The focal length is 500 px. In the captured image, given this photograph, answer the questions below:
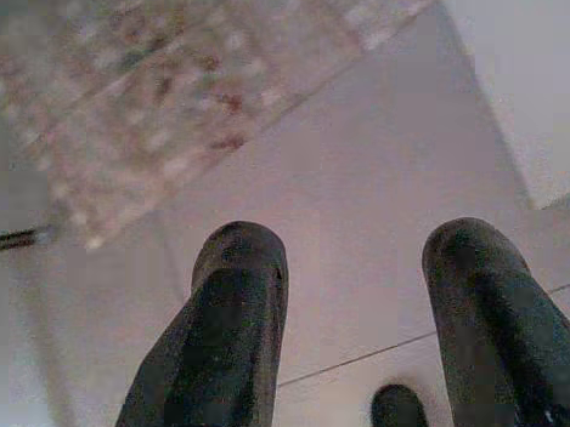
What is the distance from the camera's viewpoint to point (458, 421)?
0.081 meters

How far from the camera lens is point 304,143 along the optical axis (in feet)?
2.248

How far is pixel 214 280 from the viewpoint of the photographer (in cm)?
7.5

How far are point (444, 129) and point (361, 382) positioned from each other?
0.352 m

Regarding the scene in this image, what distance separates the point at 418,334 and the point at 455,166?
0.738 feet

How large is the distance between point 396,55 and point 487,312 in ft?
2.193

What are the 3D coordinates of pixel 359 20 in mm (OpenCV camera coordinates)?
(105, -272, 696)

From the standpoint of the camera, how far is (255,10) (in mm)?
723

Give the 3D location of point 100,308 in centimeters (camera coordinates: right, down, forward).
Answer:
(-25.6, 13.4, 70.5)

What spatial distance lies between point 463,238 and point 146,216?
2.173 feet

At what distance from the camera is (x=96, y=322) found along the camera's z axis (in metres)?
0.704

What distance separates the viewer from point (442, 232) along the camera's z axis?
96mm

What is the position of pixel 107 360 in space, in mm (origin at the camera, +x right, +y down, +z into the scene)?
(-244, 204, 694)

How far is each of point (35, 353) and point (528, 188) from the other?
708mm

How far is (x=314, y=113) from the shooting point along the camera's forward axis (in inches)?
27.10

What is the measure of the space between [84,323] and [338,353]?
0.357 metres

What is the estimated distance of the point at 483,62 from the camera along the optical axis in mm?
619

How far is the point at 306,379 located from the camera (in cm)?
63.4
